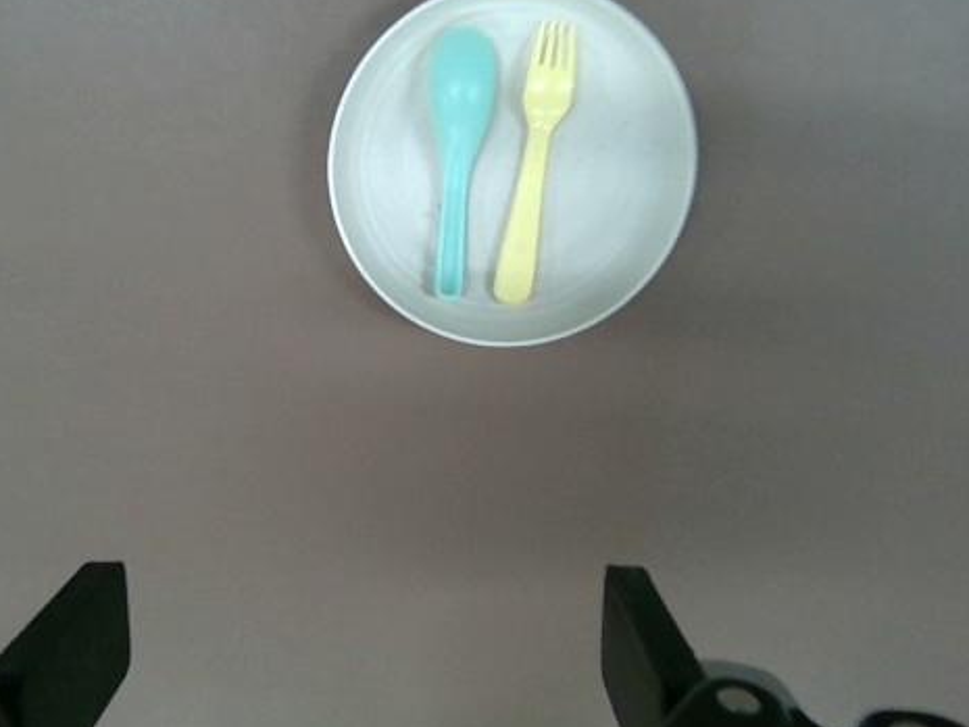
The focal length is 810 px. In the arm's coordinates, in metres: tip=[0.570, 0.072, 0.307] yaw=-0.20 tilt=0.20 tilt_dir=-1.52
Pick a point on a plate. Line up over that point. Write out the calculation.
Plate: pixel (622, 180)
Going straight down, the gripper lands at: (371, 281)
Gap right in the image ≈ 0.142 m
Gap up in the image ≈ 0.050 m
Image right, in the arm's axes = (cos(yaw), sin(yaw)) = (cos(-0.20), sin(-0.20)) = (0.980, -0.199)
Image up, in the arm's axes = (-sin(yaw), cos(yaw)) = (0.199, 0.980)
Move = gap right × image right + gap up × image up = 0.142 × (0.980, -0.199) + 0.050 × (0.199, 0.980) = (0.149, 0.021) m
New position = tip + move = (0.570, 0.072) + (0.149, 0.021) = (0.719, 0.093) m
Distance to move = √(0.149² + 0.021²) = 0.150 m
Lined up before the move (within 0.02 m)? 0.150 ≥ 0.02, so no
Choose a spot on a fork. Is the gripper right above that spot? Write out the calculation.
Fork: pixel (547, 96)
Going straight down, the gripper lands at: (371, 281)
Gap right in the image ≈ 0.097 m
Gap up in the image ≈ 0.096 m
Image right, in the arm's axes = (cos(yaw), sin(yaw)) = (cos(-0.20), sin(-0.20)) = (0.980, -0.199)
Image up, in the arm's axes = (-sin(yaw), cos(yaw)) = (0.199, 0.980)
Move = gap right × image right + gap up × image up = 0.097 × (0.980, -0.199) + 0.096 × (0.199, 0.980) = (0.114, 0.075) m
New position = tip + move = (0.570, 0.072) + (0.114, 0.075) = (0.684, 0.147) m
Distance to move = √(0.114² + 0.075²) = 0.136 m
Lined up (within 0.02 m)? 0.136 ≥ 0.02, so no
